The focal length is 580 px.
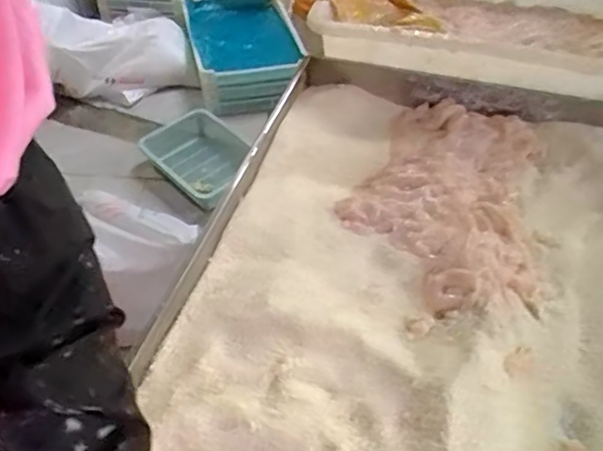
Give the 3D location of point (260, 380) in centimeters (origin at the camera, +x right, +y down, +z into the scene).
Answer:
(-4.0, 14.6, 53.6)

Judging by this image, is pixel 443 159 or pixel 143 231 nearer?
pixel 443 159

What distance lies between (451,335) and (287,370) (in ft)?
0.57

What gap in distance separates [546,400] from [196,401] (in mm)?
336

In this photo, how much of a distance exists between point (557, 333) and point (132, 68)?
191.8 cm

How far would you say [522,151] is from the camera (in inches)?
31.55

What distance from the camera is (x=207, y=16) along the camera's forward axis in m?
2.31

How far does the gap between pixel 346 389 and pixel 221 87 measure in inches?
67.12

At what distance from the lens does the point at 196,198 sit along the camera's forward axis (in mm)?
1726

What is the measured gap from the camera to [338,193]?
0.75m

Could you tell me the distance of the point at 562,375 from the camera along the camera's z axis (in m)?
0.60

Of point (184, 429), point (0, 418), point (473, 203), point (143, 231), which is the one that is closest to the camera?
point (0, 418)

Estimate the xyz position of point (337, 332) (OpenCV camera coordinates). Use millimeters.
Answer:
(34, 106, 573)

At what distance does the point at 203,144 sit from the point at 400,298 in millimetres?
1453

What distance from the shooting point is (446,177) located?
0.75 metres

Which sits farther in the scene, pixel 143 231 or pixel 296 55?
pixel 296 55

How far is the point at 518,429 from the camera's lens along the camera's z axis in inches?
21.31

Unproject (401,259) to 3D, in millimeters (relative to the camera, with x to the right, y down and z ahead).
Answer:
(112, 40, 674)

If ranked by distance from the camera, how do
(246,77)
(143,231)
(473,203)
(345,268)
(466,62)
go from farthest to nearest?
1. (246,77)
2. (143,231)
3. (466,62)
4. (473,203)
5. (345,268)

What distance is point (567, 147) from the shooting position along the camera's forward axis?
0.80 metres

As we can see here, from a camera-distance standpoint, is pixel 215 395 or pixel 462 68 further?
pixel 462 68

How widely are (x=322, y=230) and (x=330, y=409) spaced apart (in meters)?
0.23

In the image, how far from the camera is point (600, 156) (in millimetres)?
796
